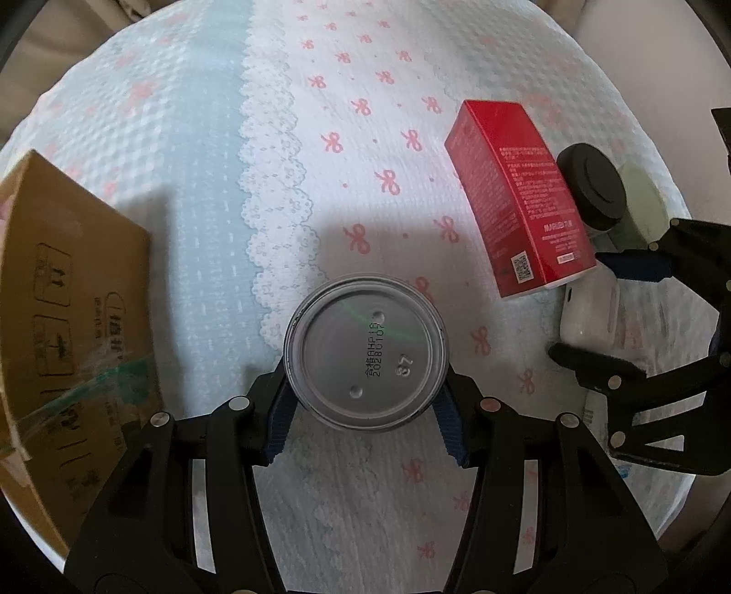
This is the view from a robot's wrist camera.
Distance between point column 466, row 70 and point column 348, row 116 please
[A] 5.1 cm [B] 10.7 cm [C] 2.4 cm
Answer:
B
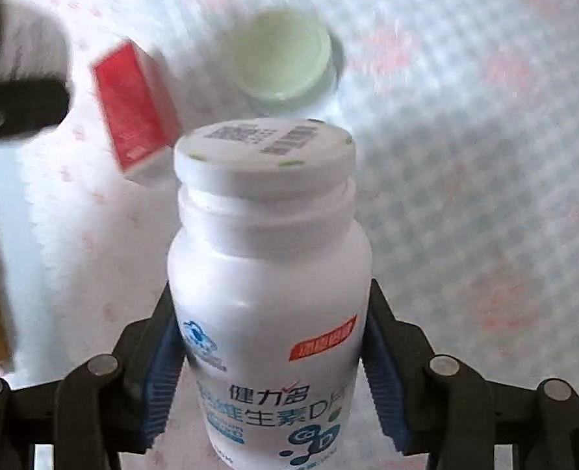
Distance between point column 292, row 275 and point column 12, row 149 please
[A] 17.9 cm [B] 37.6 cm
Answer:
B
